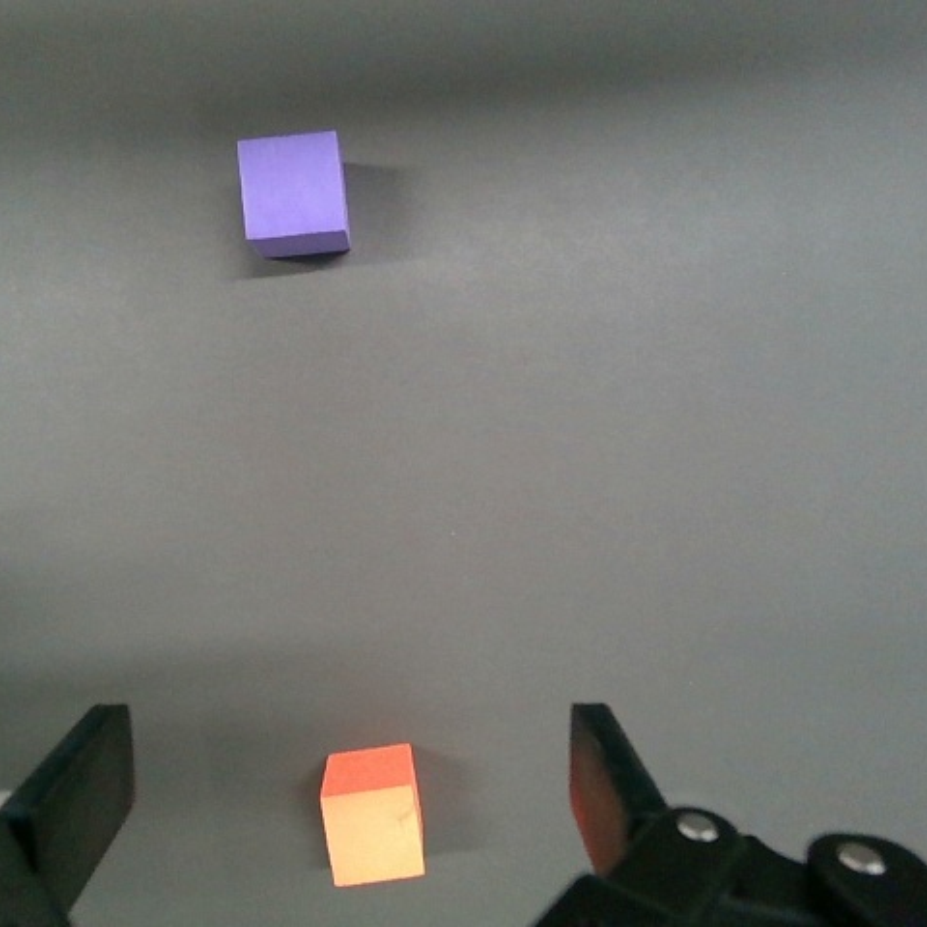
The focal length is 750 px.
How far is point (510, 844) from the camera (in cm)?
54.7
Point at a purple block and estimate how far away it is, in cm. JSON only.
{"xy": [292, 192], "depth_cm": 44.6}
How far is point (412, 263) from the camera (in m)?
0.510
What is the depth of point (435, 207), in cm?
50.6
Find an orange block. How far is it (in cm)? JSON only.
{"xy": [373, 815], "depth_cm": 48.7}
